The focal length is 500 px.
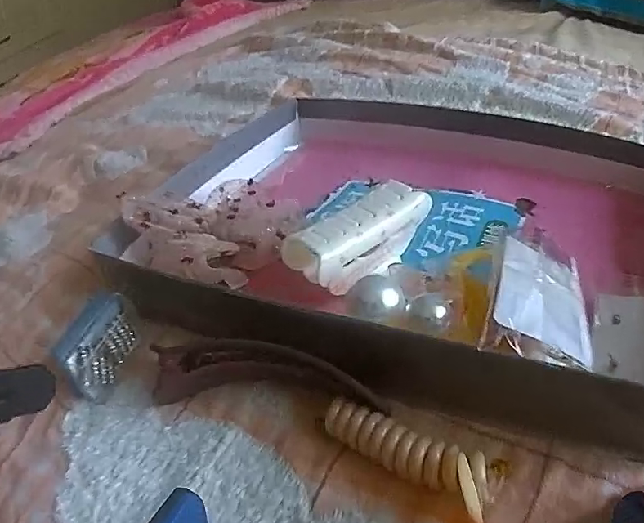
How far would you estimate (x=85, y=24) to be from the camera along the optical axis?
225.9cm

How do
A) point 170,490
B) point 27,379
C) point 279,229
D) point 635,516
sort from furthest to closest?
point 279,229
point 170,490
point 27,379
point 635,516

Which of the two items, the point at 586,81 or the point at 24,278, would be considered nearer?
the point at 24,278

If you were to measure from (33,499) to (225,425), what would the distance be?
0.101 m

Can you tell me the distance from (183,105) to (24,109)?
0.396m

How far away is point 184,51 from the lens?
87.2 centimetres

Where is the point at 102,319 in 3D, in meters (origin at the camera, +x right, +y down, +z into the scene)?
(-0.104, 0.023, 0.220)

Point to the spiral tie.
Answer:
[413,455]

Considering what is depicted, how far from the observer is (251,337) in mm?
219

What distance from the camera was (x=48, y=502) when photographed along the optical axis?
18.1 cm

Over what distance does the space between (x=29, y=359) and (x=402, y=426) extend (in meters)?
0.213

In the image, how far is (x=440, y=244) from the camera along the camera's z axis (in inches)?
10.54

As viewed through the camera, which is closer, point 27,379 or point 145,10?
point 27,379

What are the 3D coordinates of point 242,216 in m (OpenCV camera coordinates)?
(-0.042, -0.024, 0.264)

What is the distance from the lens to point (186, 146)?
0.442 metres

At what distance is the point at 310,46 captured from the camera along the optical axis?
67.5 centimetres

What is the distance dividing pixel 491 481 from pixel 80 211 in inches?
14.40

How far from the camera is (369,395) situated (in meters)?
0.180
